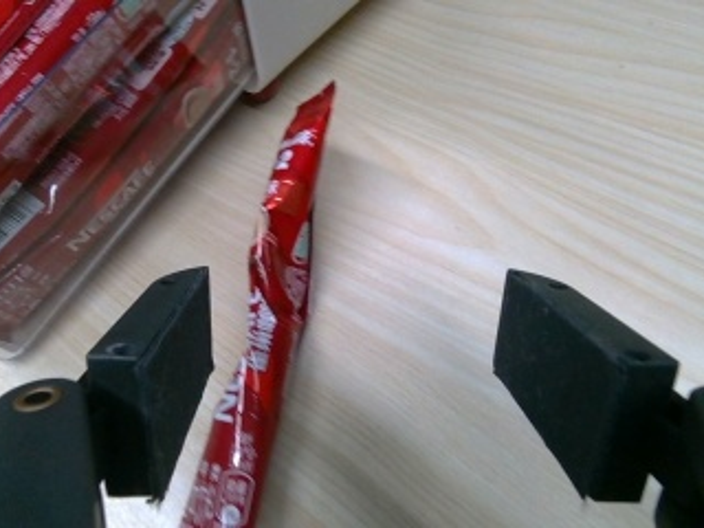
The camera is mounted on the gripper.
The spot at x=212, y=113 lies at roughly 6.7 in from the camera.
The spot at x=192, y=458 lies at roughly 5.3 in from the camera.
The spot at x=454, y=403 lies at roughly 5.7 in from the camera.
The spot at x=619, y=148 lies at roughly 7.7 in from the camera.
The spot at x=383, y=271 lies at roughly 6.5 in from the camera.
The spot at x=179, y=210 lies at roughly 7.0 in from the camera.
